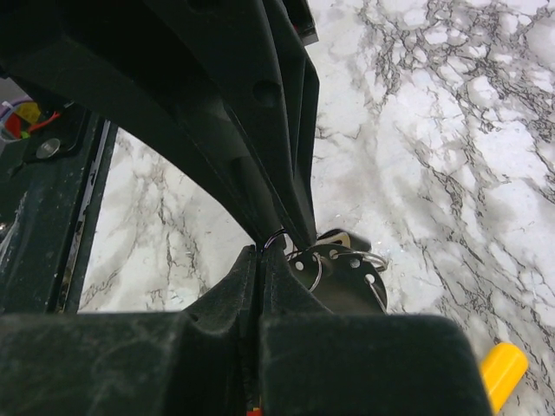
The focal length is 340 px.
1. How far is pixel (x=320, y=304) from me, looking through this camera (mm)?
about 84 mm
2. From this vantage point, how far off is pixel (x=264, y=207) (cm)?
about 14 cm
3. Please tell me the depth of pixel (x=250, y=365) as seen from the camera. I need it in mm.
about 49 mm
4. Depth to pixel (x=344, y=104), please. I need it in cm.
about 33 cm
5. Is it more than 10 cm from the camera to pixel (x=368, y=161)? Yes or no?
yes
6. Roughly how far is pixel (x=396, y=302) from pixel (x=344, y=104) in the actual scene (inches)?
about 8 in
